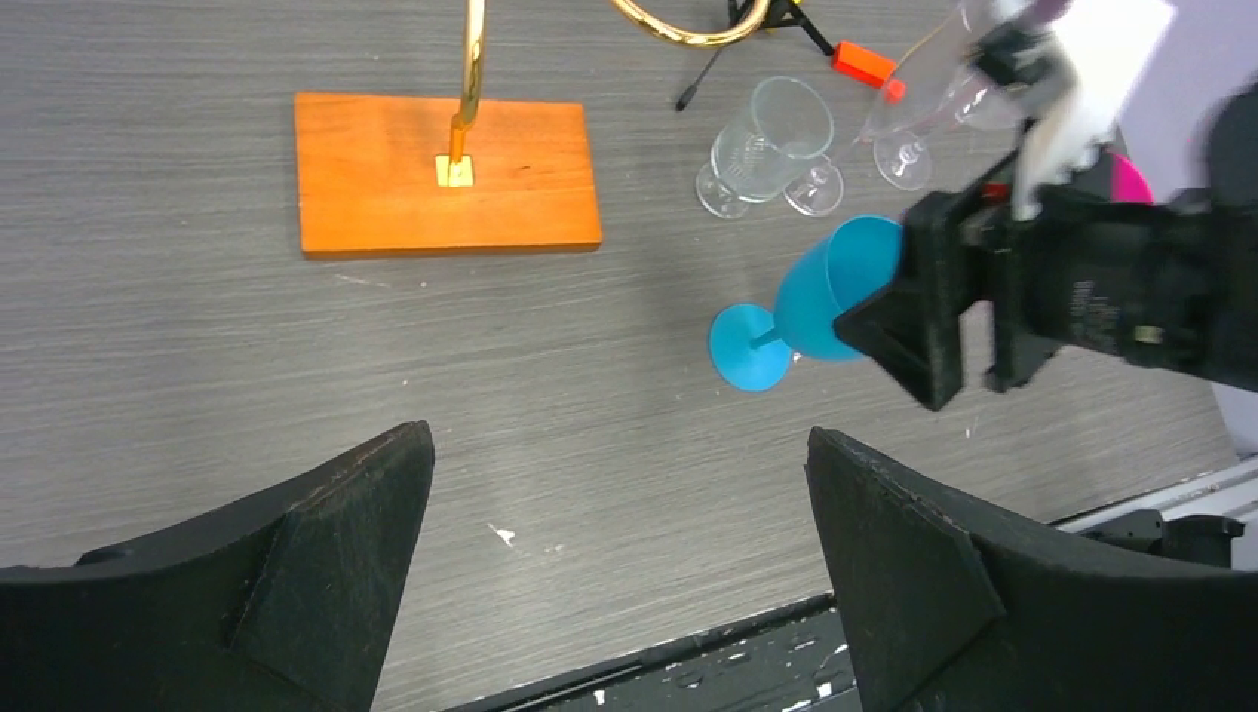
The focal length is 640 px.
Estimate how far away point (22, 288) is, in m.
0.391
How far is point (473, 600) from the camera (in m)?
0.429
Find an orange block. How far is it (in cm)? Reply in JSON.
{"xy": [373, 140], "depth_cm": 45.7}
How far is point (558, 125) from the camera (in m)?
0.504
